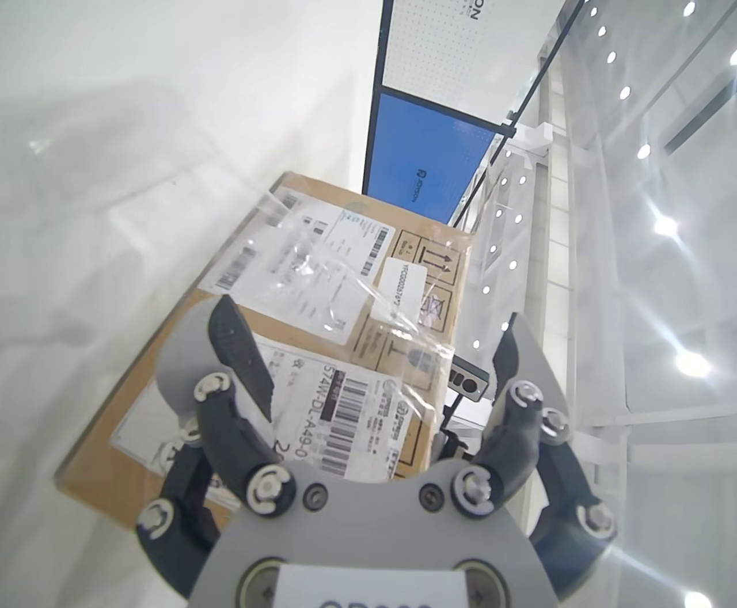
Estimate the distance between the camera and point x=650, y=367. Answer in cm.
375.4 cm

which one closer to camera, point x=445, y=273 or point x=607, y=108?
point x=445, y=273

Could you tell me how far apart point x=445, y=273 and point x=607, y=108 really are? Answer in cm.
756.0 cm

farther from camera: point x=636, y=102 or point x=135, y=506?
point x=636, y=102

Compute the depth of point x=174, y=487 in camera coordinates. Answer in cm.
6.8 cm

